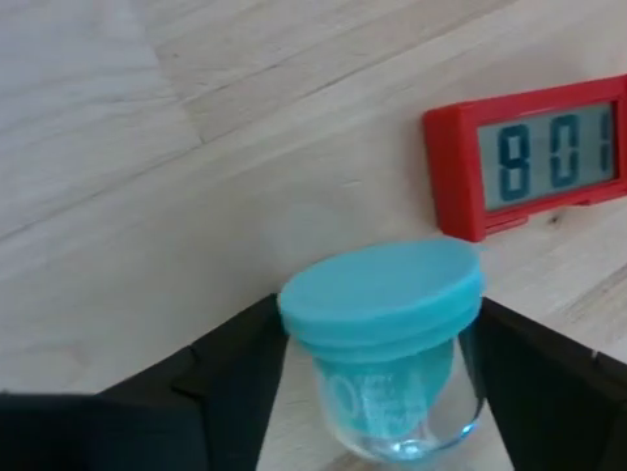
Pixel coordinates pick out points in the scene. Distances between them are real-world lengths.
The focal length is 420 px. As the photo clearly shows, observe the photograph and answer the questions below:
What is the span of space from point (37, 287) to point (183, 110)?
48mm

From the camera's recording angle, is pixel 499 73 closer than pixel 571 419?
No

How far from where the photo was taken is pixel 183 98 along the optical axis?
92 millimetres

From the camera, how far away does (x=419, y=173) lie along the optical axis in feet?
0.357

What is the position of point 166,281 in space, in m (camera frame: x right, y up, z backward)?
(-0.033, -0.010, -0.097)

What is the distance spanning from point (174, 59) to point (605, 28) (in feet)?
0.391

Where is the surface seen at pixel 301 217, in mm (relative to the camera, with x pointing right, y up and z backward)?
(-3, 4, -103)

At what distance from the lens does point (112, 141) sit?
0.297ft

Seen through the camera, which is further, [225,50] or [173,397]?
[225,50]

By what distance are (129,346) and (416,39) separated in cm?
9.9

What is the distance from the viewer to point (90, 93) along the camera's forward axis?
0.289 ft

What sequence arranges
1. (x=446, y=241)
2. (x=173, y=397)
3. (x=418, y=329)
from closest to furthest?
(x=173, y=397) < (x=418, y=329) < (x=446, y=241)

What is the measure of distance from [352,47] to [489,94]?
1.57 inches

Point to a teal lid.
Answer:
[380, 308]

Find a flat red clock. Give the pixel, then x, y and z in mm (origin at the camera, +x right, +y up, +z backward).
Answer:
(536, 155), at (56, 20, -103)

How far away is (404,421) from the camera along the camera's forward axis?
87 mm

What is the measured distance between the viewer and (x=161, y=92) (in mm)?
91

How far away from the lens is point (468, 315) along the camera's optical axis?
0.086 metres

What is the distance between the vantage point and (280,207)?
0.101m
